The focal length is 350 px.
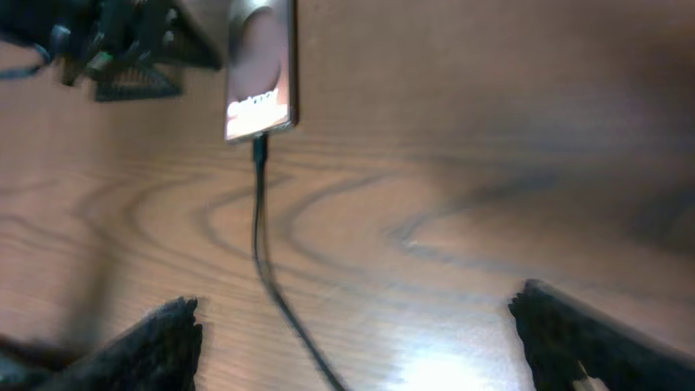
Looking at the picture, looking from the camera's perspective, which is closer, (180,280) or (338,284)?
(338,284)

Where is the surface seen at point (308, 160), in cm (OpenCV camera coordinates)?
(-2.9, -2.8, 29.0)

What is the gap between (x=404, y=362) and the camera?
224mm

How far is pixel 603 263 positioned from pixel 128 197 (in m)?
0.427

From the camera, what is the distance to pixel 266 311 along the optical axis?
277 millimetres

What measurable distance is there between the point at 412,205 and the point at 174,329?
0.185 m

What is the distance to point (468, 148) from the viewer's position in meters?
0.236

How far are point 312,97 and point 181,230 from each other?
178 millimetres

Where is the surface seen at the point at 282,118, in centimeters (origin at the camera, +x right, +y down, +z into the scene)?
(-5.2, -6.4, 30.2)

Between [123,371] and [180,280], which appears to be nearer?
[123,371]

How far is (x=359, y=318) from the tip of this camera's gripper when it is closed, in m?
0.158

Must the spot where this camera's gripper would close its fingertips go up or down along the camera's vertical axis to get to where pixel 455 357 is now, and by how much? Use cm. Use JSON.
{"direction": "down", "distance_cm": 6.4}

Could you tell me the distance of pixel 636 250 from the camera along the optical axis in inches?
7.30

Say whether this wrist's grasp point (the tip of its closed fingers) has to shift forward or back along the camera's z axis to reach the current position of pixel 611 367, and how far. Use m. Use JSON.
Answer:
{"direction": "back", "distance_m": 0.034}

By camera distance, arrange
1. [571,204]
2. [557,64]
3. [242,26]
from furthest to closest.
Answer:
1. [242,26]
2. [557,64]
3. [571,204]

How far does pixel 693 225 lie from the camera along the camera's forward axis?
0.178m

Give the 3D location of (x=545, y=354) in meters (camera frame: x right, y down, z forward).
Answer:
(0.040, 0.032, 0.068)

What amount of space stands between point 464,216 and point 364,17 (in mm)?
188

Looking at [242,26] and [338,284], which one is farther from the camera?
[242,26]

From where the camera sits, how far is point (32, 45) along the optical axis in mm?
244

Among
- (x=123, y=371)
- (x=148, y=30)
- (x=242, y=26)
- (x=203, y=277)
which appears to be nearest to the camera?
(x=123, y=371)

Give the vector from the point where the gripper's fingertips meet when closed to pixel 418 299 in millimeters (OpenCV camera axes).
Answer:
(49, 34, 134)

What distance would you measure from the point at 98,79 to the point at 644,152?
0.383 metres

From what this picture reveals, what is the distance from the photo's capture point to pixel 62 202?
43.9 cm

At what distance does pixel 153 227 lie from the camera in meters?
0.356

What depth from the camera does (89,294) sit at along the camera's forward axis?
379mm
